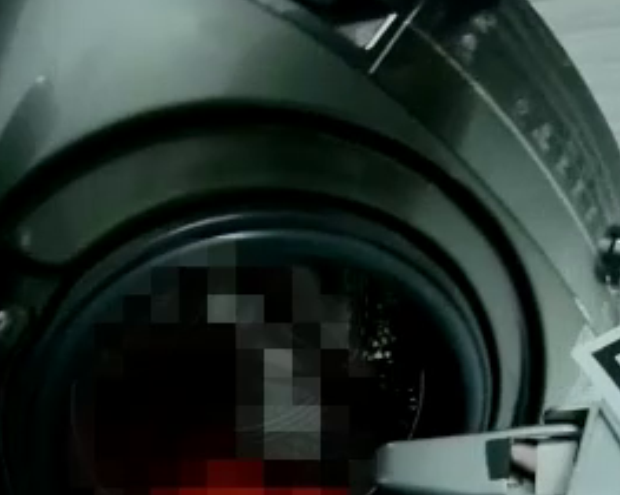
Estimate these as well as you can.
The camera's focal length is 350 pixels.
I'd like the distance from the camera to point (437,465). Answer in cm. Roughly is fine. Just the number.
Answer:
13
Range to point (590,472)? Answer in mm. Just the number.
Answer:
87
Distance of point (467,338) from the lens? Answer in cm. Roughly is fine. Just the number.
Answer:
21
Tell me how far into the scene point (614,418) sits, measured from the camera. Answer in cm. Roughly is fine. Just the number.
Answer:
10
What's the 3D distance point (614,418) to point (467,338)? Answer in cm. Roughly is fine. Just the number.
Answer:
11
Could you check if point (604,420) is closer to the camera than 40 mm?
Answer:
No.
